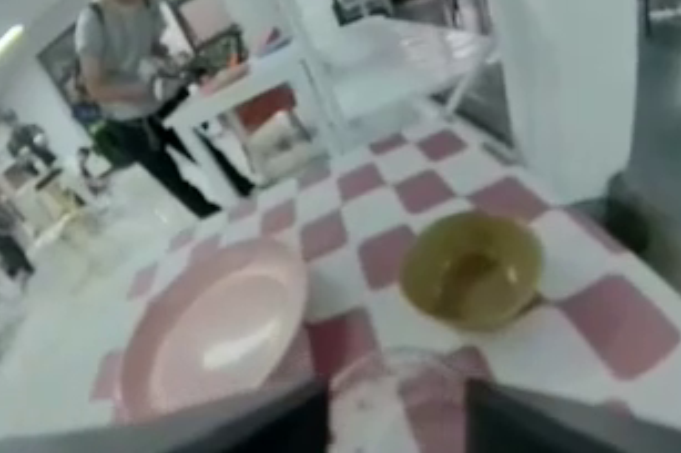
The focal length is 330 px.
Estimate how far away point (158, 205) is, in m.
2.741
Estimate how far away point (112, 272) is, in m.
2.092
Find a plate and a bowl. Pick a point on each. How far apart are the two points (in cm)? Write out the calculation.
Plate: at (211, 338), depth ≈ 33.6 cm
Bowl: at (473, 267), depth ≈ 30.0 cm
Offset across the image ≈ 29.3 cm
Depth offset = 33.6 - 30.0 = 3.6 cm
Straight-line distance = sqrt(offset across the image^2 + depth offset^2) = sqrt(29.3^2 + 3.6^2) = 29.5 cm
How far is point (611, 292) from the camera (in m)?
0.237
